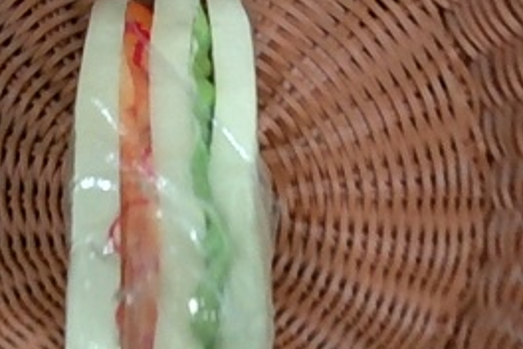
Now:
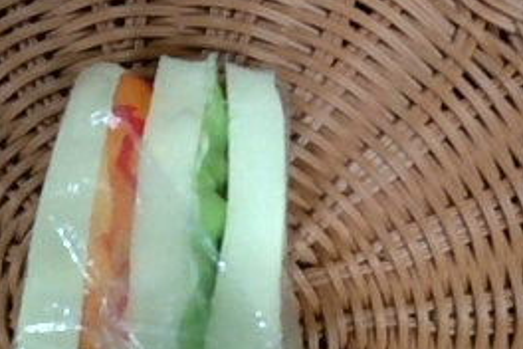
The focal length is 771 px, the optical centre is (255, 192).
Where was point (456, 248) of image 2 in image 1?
[374, 132]
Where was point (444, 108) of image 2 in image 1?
[362, 24]
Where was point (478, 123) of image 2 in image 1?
[388, 36]
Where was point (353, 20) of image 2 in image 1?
out of view
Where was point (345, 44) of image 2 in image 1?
out of view
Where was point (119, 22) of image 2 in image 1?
out of view
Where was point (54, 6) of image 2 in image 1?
out of view
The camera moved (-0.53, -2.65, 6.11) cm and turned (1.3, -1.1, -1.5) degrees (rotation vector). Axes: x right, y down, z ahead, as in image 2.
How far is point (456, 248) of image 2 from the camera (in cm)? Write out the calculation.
In image 1: (374, 132)
Lens distortion: small
Without the rotation = (374, 132) rotated by (-1.3, 1.1, 1.5) degrees = (390, 153)
Disparity in y = 153 − 248 = -95 px
Pixels from centre = 153 − 192 = -39 px
Depth = (focal length × move down − pixels from centre × move ahead) ÷ disparity = (771 × (-2.65) − (-39) × 6.11) ÷ (-95) = (-2043.15 − (-238.29)) ÷ (-95) = -1804.86 ÷ (-95) = 19.0 cm
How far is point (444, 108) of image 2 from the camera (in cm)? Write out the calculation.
In image 1: (362, 24)
Lens distortion: small
Without the rotation = (362, 24) rotated by (-1.3, 1.1, 1.5) degrees = (381, 45)
Disparity in x = 381 − 444 = -63 px
Pixels from centre = 381 − 255 = 126 px
Depth = (focal length × move right − pixels from centre × move ahead) ÷ disparity = (771 × (-0.53) − 126 × 6.11) ÷ (-63) = (-408.63 − 769.86) ÷ (-63) = -1178.49 ÷ (-63) = 18.7 cm
